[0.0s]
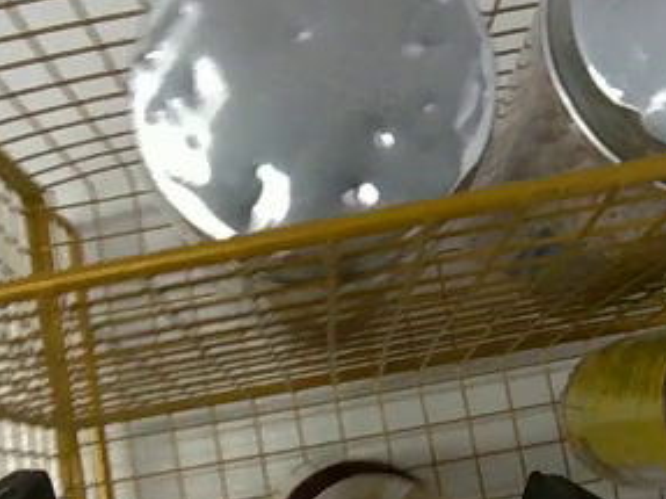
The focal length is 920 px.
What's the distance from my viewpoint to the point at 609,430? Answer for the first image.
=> 22.3 cm
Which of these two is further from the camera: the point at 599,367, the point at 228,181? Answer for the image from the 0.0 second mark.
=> the point at 599,367
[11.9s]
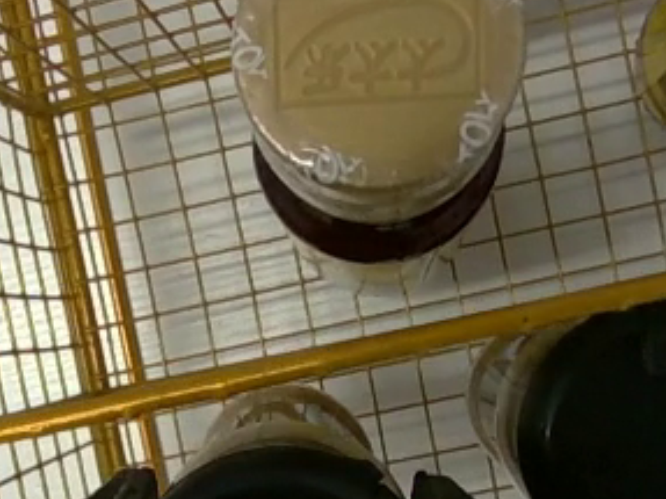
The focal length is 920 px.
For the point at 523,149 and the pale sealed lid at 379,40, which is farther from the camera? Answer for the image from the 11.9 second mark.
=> the point at 523,149
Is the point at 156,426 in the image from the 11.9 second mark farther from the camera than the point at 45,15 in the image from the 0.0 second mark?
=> no
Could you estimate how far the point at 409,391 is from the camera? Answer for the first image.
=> 31.1 cm
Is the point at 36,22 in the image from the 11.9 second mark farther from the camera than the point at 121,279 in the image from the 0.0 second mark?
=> yes
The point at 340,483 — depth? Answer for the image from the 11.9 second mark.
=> 10.8 cm
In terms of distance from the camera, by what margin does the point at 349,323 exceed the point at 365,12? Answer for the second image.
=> 18.2 cm
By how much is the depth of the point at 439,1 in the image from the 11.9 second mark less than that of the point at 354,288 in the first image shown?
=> 7.1 cm
